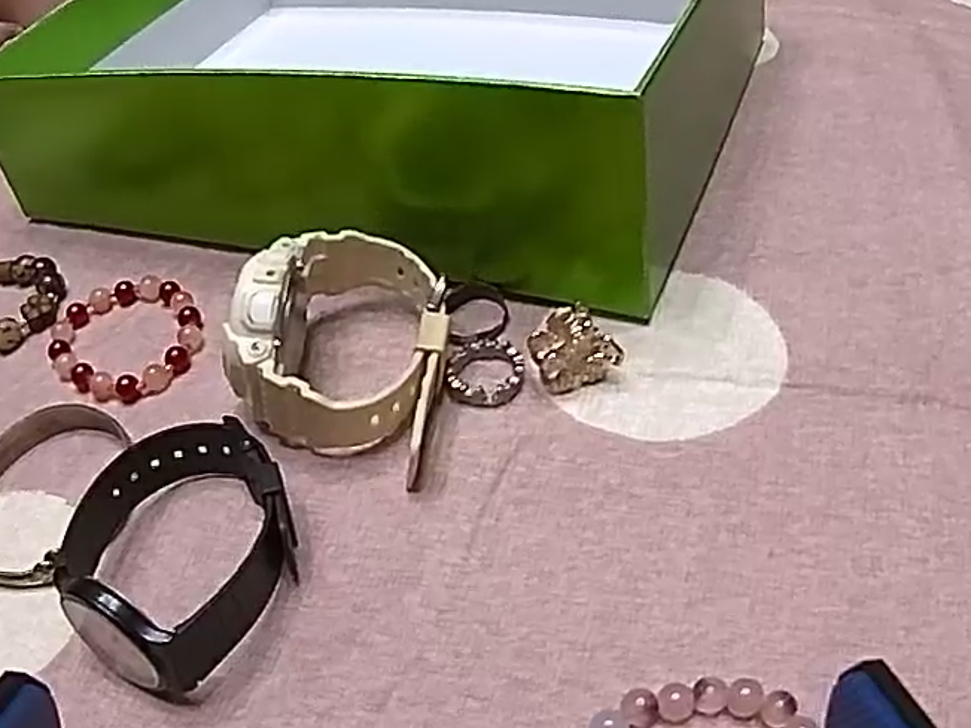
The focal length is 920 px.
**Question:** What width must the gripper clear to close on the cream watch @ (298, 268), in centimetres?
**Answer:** 5.8 cm

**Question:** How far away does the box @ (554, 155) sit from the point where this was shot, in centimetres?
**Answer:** 23.0 cm

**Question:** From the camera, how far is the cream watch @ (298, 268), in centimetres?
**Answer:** 25.7 cm

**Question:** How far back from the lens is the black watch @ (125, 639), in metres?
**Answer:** 0.183 m

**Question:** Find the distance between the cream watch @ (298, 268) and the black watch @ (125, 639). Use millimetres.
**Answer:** 119 mm

